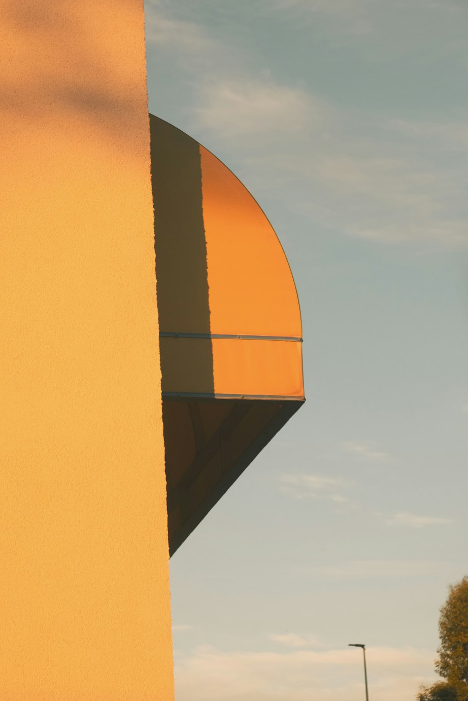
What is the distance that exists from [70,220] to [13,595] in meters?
1.84

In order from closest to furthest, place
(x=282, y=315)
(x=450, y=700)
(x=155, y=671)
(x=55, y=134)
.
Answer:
1. (x=155, y=671)
2. (x=55, y=134)
3. (x=282, y=315)
4. (x=450, y=700)

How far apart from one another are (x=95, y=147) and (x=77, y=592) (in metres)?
2.24

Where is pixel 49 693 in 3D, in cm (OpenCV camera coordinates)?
(-78, 146, 357)

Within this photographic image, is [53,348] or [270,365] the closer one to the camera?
[53,348]

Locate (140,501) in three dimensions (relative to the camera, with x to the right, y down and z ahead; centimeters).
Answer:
(-44, 71, 396)

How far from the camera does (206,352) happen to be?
16.4 feet

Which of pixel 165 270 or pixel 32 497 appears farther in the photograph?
pixel 165 270

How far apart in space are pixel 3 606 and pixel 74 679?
0.44m

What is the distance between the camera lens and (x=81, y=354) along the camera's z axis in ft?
13.4

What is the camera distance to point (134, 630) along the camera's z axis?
3.75m

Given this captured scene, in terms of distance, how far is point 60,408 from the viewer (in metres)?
3.97

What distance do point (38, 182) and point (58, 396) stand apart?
1.12 m

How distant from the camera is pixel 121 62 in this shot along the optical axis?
15.1 ft

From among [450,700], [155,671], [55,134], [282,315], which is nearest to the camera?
[155,671]

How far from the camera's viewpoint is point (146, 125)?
4.54 meters

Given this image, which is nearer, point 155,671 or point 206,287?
point 155,671

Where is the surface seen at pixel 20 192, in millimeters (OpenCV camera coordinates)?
(-1067, -789, 4239)

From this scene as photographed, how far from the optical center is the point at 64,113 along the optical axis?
443cm

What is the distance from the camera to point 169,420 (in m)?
6.89

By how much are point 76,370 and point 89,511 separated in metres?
0.67

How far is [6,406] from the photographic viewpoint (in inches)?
154

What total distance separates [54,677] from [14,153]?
2514mm
